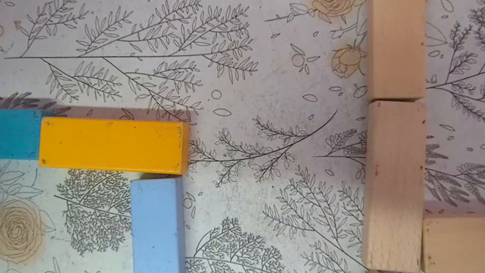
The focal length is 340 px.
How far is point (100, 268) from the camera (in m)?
0.224
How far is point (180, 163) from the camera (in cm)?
20.8
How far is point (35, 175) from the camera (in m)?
0.230
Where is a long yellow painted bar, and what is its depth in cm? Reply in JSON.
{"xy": [113, 145], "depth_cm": 21.1}
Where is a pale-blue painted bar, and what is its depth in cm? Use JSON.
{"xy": [158, 230], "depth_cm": 20.7}
